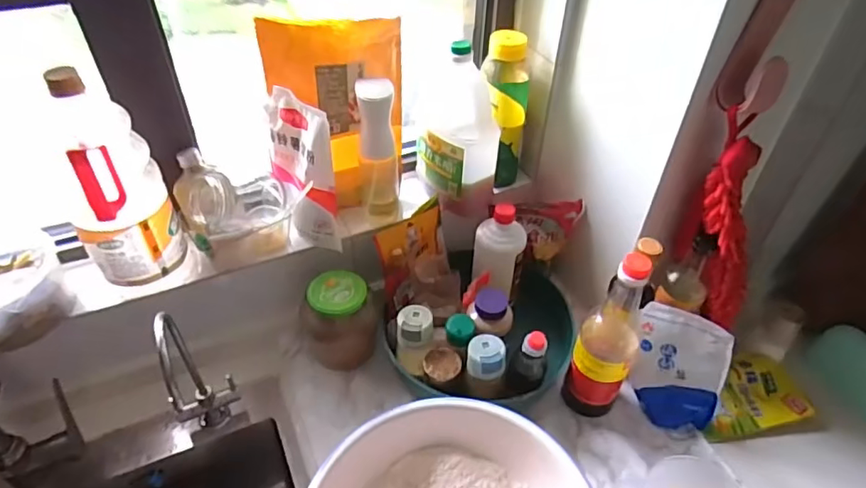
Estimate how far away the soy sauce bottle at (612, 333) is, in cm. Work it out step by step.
Endpoints: (640, 252), (582, 415)
Physical size ≈ 22.8 cm
Apparent size = √((640 - 582)² + (415 - 252)²) = 173 px
Focal length ≈ 550 px
Distance from the camera = focal length × physical size / apparent size = 550 × 22.8 / 173 = 72.5 cm
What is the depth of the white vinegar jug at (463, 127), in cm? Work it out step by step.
Endpoints: (468, 40), (447, 210)
Physical size ≈ 25.3 cm
Apparent size = √((468 - 447)² + (210 - 40)²) = 171 px
Distance from the camera = focal length × physical size / apparent size = 550 × 25.3 / 171 = 81.4 cm
